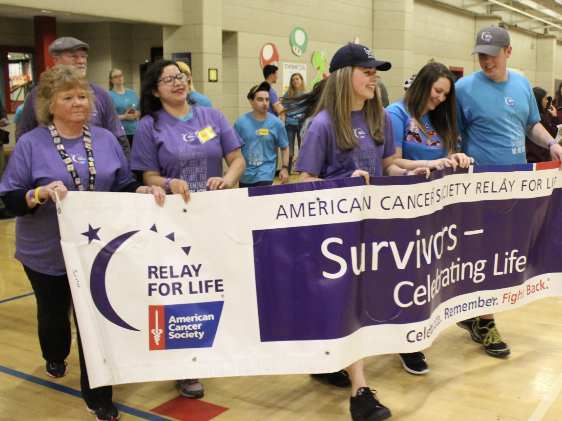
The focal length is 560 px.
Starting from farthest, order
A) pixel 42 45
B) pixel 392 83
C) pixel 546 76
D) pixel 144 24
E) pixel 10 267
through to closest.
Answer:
pixel 546 76
pixel 392 83
pixel 144 24
pixel 42 45
pixel 10 267

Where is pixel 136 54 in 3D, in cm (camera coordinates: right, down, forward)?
(-261, -282, 1021)

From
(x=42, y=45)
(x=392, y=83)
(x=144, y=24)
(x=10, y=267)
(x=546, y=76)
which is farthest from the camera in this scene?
(x=546, y=76)

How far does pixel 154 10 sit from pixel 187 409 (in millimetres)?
7179

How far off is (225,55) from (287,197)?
794 cm

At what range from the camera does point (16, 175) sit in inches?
88.7

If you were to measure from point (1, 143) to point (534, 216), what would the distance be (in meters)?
6.25

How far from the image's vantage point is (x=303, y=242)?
87.0 inches

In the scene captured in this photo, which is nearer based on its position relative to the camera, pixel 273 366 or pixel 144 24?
pixel 273 366

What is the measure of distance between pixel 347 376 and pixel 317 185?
101 cm

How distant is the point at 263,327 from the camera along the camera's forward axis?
7.30 ft

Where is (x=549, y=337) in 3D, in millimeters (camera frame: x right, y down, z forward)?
(1522, 724, 3203)

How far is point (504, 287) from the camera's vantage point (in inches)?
112

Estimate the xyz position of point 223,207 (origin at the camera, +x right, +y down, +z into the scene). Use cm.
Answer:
(-23, -1, 223)

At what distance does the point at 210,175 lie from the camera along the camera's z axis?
262 cm

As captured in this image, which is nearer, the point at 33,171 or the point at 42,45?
the point at 33,171

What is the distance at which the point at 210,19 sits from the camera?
875 centimetres

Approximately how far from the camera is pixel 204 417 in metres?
2.35

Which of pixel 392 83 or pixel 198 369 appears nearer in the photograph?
pixel 198 369

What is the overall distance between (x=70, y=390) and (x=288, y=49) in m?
8.95

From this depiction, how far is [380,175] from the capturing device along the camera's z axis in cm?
250

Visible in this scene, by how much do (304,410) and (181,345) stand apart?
61 cm

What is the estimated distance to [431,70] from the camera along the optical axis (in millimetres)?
2806
